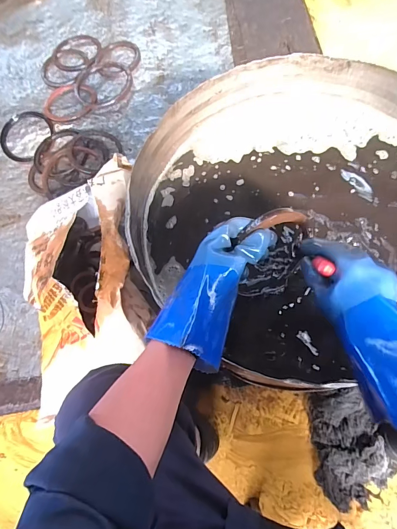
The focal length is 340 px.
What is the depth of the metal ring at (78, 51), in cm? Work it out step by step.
Edges: (50, 56), (100, 56)
Physical size ~ 17.0 cm
Apparent size = 100 - 50 = 50 px
Distance = focal length * physical size / apparent size = 340 * 17.0 / 50 = 115.6 cm
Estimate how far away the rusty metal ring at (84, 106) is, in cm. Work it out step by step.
Edges: (44, 105), (96, 105)
Physical size ~ 16.5 cm
Apparent size = 96 - 44 = 52 px
Distance = focal length * physical size / apparent size = 340 * 16.5 / 52 = 107.9 cm
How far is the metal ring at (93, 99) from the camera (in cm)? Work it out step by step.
Edges: (75, 95), (132, 74)
Physical size ~ 19.6 cm
Apparent size = sqrt((132 - 75)**2 + (95 - 74)**2) = 61 px
Distance = focal length * physical size / apparent size = 340 * 19.6 / 61 = 109.2 cm
